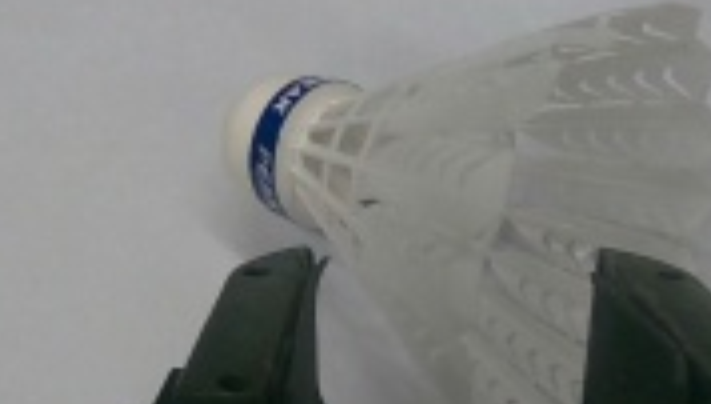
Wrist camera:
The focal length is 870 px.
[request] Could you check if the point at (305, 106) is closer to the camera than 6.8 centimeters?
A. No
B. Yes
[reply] A
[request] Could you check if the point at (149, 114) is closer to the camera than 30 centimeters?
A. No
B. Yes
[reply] B
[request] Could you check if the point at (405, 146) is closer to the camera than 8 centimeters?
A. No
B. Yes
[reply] A
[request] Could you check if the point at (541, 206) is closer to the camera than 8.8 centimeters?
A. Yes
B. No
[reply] B
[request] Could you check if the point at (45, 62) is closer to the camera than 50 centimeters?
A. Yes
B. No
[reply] A
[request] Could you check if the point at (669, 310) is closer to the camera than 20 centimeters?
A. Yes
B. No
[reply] A
